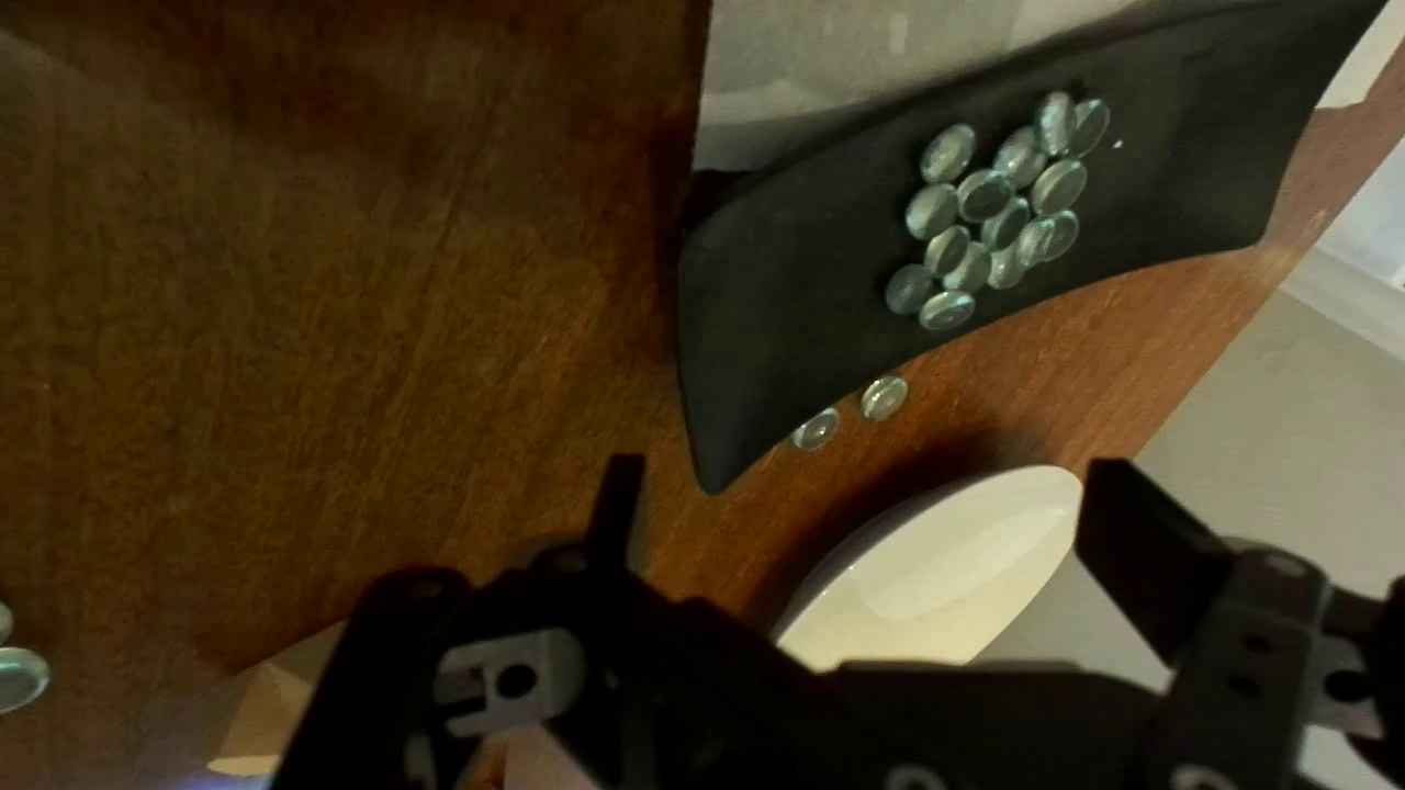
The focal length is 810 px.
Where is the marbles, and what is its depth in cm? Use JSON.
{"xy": [986, 194], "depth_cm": 25.1}
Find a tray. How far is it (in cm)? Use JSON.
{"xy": [807, 290], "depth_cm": 24.1}
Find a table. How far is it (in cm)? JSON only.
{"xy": [329, 285], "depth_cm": 18.4}
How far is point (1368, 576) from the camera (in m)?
1.459
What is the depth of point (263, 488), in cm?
20.9
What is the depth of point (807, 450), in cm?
31.3
